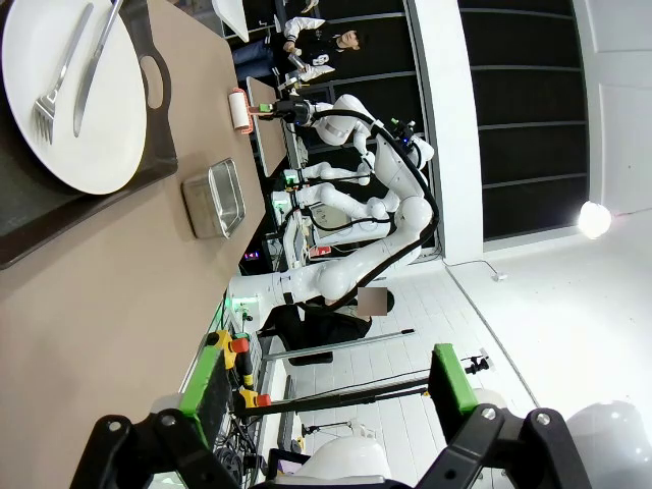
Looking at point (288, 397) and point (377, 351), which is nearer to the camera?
point (288, 397)

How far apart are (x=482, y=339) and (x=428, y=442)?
1350 millimetres

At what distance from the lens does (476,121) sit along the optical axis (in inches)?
174.16

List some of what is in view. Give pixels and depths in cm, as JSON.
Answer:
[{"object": "plate", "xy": [93, 122], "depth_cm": 32.2}]

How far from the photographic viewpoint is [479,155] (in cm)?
456.8

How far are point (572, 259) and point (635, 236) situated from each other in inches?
41.70

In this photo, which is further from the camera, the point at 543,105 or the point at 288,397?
the point at 543,105

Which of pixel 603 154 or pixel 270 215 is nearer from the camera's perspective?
pixel 270 215

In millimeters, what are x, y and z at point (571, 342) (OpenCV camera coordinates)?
(2357, 882, 2916)

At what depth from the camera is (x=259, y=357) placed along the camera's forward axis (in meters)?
1.37

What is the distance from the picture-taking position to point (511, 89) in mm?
4262

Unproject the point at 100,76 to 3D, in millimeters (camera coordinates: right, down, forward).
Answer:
(-254, -197, 333)

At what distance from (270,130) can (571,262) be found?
415.8 cm

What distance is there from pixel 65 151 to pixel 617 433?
911 millimetres

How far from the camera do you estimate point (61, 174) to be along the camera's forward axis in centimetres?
25.4

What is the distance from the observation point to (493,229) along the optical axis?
5.00 m

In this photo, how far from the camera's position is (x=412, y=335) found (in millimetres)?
3790

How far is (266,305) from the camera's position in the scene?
115.5 centimetres
